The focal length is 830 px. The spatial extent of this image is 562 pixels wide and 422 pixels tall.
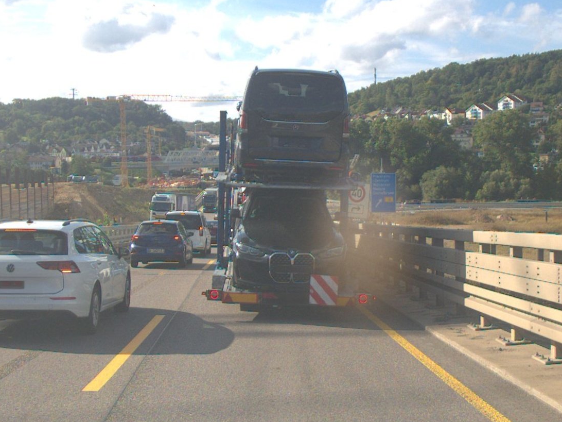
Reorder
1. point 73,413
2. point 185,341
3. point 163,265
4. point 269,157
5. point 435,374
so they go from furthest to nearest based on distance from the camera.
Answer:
point 163,265
point 269,157
point 185,341
point 435,374
point 73,413

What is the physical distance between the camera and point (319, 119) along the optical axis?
512 inches

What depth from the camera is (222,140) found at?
15916 millimetres

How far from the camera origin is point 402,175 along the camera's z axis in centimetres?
6726

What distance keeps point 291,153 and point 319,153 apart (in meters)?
0.44

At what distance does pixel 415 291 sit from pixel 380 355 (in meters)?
7.33

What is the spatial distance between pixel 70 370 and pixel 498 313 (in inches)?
208

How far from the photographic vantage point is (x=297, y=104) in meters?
13.0

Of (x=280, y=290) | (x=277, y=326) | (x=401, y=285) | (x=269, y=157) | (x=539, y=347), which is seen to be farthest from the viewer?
(x=401, y=285)

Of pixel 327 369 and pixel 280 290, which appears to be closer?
pixel 327 369

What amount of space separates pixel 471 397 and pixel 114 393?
10.4 ft

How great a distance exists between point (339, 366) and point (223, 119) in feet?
26.1

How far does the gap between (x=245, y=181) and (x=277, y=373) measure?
18.4 feet

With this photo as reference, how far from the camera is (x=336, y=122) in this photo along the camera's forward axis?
13.0m

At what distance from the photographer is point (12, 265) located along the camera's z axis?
997 cm

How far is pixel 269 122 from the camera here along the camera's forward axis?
42.6 feet

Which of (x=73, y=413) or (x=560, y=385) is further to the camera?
(x=560, y=385)

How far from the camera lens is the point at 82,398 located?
7107 mm

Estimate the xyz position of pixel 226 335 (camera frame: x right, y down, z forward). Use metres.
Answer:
(-0.73, 1.59, 11.13)

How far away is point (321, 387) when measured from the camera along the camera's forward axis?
7.78 metres

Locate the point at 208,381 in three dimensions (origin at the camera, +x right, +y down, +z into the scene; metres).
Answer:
(-0.70, 1.57, 8.00)

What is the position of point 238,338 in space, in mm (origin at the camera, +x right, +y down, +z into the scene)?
(-560, 1589, 10846)

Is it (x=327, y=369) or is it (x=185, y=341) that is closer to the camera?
(x=327, y=369)
